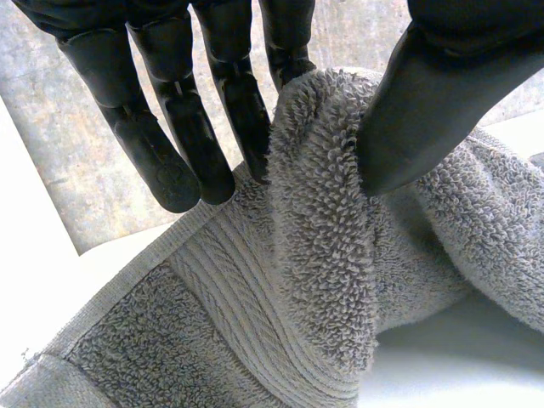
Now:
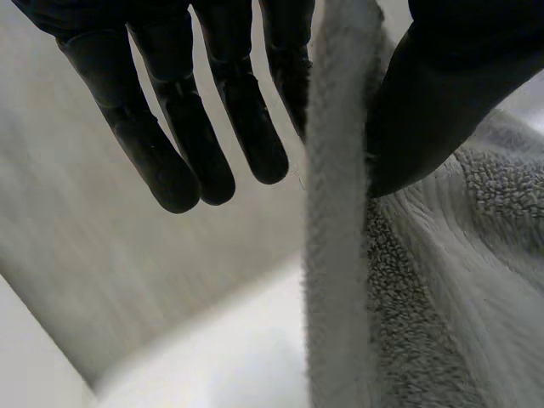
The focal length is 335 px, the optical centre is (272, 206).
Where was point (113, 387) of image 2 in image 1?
[95, 253]
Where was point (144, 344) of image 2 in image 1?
[125, 229]
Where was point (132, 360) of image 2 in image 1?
[113, 239]
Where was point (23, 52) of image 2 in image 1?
out of view
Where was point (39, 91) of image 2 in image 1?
out of view
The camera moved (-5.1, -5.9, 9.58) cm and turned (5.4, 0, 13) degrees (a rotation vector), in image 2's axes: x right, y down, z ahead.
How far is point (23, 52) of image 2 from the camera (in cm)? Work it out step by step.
Same point in image 1: out of view, so can't triangulate
Depth ≈ 44.8 cm
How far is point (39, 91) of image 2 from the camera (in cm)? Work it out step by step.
Same point in image 1: out of view, so can't triangulate
Depth ≈ 45.9 cm
